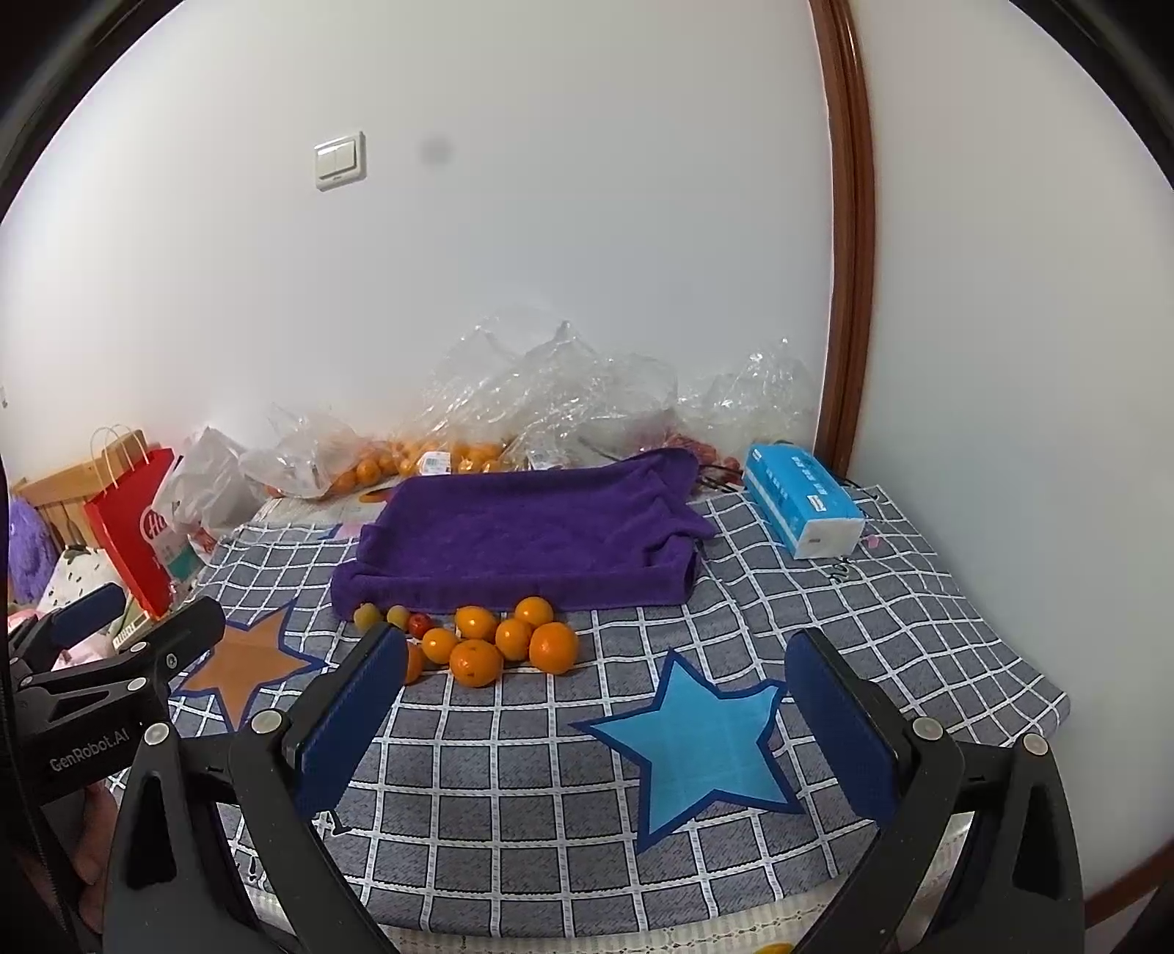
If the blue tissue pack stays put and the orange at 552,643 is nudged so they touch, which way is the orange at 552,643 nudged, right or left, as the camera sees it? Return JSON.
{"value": "right"}

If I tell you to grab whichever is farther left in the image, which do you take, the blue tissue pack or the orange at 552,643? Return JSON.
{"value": "the orange"}

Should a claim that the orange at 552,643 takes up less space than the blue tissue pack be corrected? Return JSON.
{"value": "no"}

